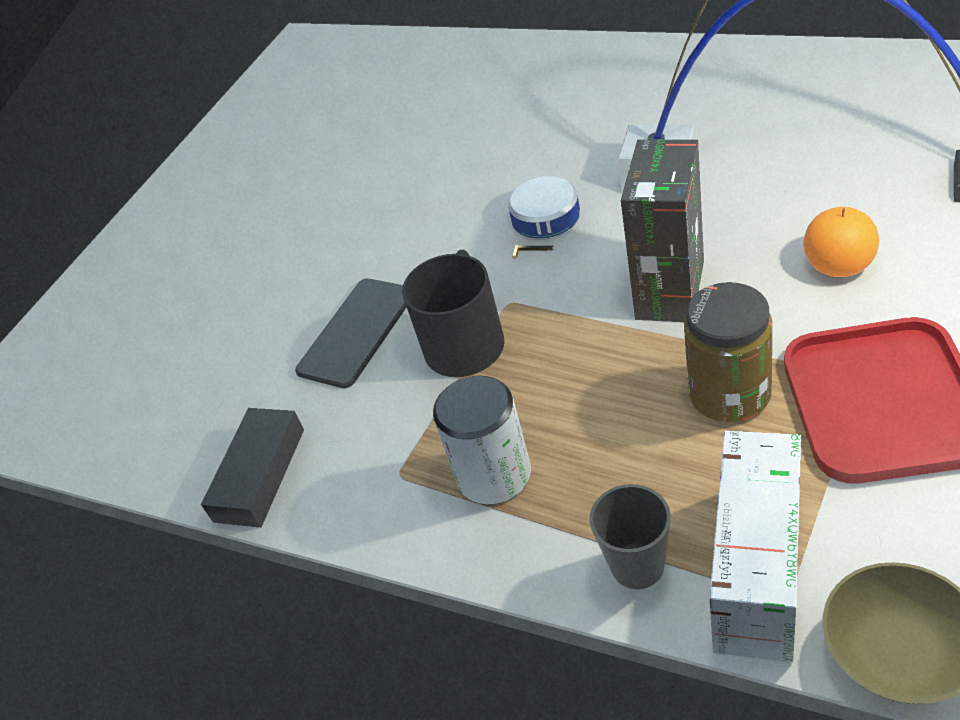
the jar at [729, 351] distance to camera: 89.8 centimetres.
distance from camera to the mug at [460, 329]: 103.4 centimetres.
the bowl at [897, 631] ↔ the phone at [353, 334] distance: 64.1 centimetres.
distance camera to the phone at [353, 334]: 115.4 centimetres.
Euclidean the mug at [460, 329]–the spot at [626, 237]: 19.1 centimetres.
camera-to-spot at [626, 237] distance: 100.7 centimetres.
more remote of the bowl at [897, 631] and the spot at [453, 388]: The spot at [453, 388].
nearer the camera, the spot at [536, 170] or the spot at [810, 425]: The spot at [810, 425].
